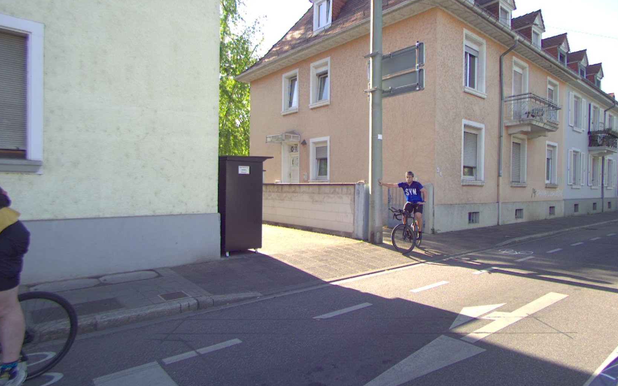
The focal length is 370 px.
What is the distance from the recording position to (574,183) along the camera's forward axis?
69.4 ft

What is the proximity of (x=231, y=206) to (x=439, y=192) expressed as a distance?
299 inches

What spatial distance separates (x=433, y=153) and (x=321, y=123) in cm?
575

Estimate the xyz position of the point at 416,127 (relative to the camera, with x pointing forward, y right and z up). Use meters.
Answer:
(12.63, 3.64, 2.13)

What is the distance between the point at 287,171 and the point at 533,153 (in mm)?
11567

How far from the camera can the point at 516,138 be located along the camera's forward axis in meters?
16.4

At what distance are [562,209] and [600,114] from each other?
9.73m

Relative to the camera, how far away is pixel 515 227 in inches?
538

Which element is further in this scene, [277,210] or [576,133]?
[576,133]

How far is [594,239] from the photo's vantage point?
11.7m

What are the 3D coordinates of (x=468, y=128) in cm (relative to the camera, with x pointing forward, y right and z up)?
(1369, 586, 230)

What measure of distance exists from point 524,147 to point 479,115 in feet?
15.4

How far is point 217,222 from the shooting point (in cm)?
718

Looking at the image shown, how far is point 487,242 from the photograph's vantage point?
10.6m

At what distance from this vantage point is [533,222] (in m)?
15.7

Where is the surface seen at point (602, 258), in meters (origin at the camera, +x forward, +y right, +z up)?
(8.36, 6.59, -1.41)

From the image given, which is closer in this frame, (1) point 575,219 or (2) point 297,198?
(2) point 297,198

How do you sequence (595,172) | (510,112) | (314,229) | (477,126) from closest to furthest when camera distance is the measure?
(314,229) → (477,126) → (510,112) → (595,172)

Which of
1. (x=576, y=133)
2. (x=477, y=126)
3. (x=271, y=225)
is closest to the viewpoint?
(x=271, y=225)

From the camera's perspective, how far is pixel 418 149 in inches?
495

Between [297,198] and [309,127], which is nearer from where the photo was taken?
[297,198]

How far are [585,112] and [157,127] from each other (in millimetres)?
24979

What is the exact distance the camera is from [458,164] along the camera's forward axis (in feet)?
42.7
